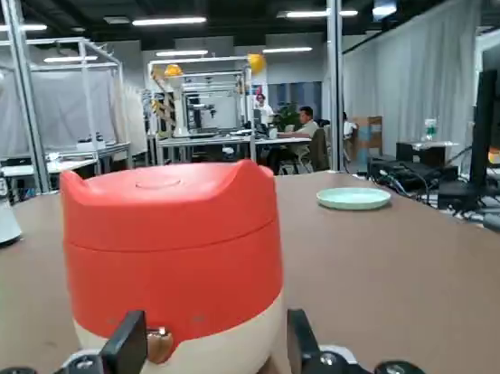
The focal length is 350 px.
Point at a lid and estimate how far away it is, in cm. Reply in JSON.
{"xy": [192, 204], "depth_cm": 20.9}
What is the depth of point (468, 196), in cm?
83.1
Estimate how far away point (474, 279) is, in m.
0.450
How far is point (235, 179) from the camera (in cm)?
22.2
